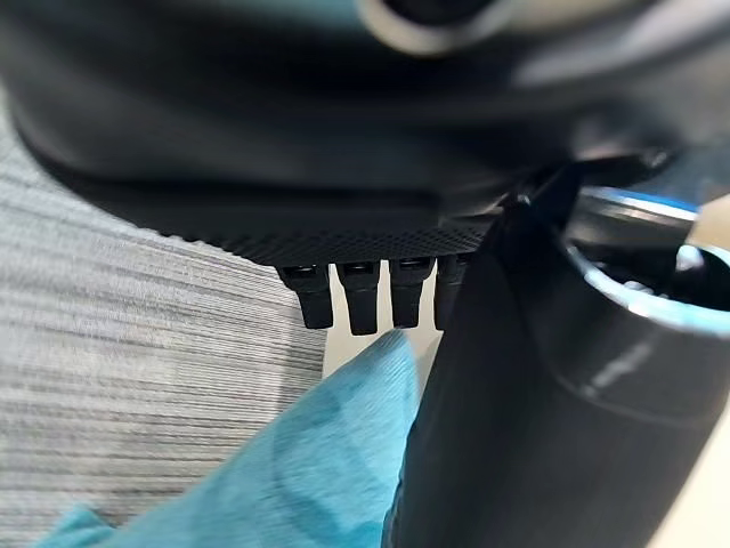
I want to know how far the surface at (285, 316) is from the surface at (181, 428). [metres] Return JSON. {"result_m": 0.201}
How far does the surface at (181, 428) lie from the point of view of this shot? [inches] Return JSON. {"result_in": 16.6}
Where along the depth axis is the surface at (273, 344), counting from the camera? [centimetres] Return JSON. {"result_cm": 52.5}
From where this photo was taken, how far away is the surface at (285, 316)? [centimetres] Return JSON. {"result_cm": 55.1}
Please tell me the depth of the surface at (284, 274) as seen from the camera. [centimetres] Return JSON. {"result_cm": 11.3}
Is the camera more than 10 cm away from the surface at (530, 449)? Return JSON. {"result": false}
